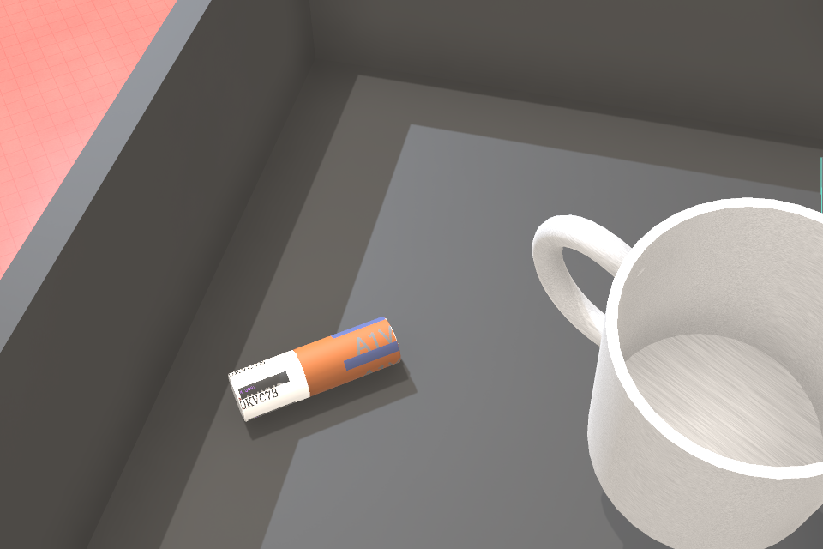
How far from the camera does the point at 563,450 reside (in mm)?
400

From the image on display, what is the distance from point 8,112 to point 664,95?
13.81 inches

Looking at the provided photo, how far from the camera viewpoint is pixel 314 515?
1.258ft

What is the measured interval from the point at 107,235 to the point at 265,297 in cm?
11.4

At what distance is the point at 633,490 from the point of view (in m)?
0.300

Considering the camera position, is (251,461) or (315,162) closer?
(251,461)

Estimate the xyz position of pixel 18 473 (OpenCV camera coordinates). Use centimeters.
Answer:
(-12.6, 6.4, 31.5)

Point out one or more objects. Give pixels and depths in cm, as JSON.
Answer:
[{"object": "battery", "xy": [314, 368], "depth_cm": 40.2}]

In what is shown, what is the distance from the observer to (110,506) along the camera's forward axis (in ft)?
1.268

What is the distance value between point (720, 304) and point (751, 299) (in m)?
0.011

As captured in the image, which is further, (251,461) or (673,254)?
(251,461)

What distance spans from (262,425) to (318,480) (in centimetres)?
3.5

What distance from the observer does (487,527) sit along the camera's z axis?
0.380 metres

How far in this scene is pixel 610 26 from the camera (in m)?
0.486

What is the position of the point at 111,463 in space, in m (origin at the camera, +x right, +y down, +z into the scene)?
(-0.117, 0.074, 0.384)

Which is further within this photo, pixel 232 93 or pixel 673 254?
pixel 232 93

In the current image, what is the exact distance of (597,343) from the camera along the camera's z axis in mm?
335

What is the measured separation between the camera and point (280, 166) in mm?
499
